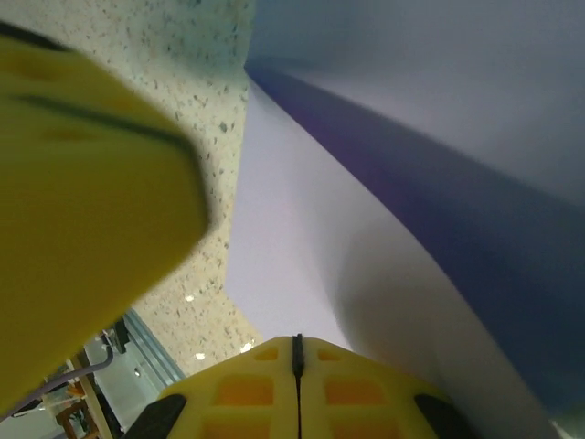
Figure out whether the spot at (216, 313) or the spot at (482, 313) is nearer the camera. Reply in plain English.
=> The spot at (482, 313) is nearer the lens.
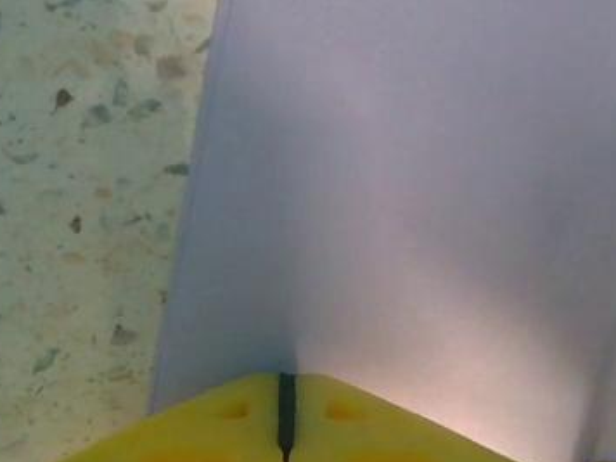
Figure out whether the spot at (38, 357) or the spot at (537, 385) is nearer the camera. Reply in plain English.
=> The spot at (38, 357) is nearer the lens.
